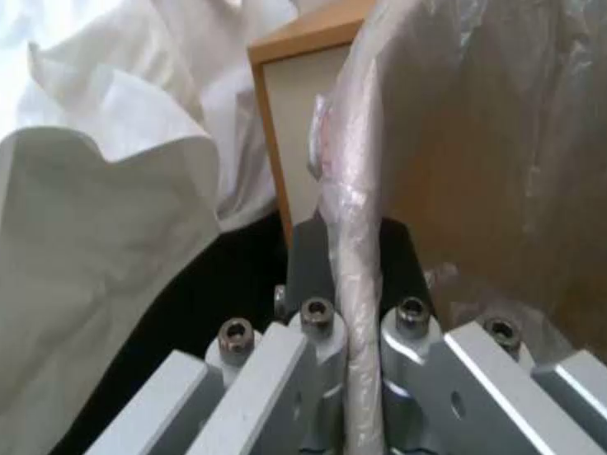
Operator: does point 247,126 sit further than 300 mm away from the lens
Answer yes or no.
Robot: Yes
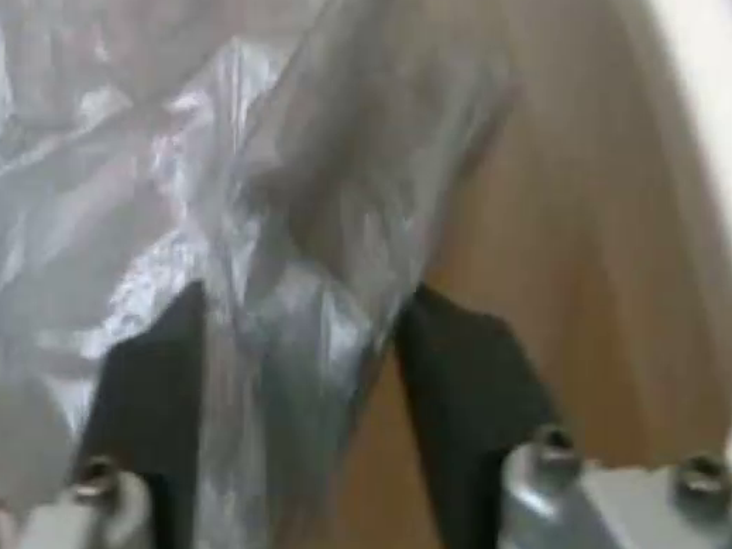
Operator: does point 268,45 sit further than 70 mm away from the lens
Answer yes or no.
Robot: Yes
